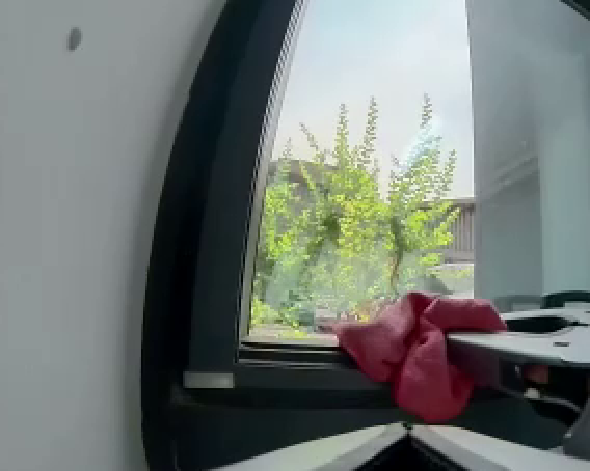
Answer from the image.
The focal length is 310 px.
Give me the depth of the cloth near (420,345). Use cm. Leave out the unit.
Answer:
18.8
Work out how much farther pixel (337,416) lies from the camera than pixel (483,339) does. Use cm. Leave out the unit.
Answer:
3.5
Estimate the camera's range to pixel (167,125). Use cm. Leave out the unit.
Answer:
17.9
More than 10 cm between the camera and pixel (169,376)?
Answer:
Yes.
What depth would a depth sensor at the camera report for pixel (456,399)? Use cm. Leave out the unit.
Answer:
17.3
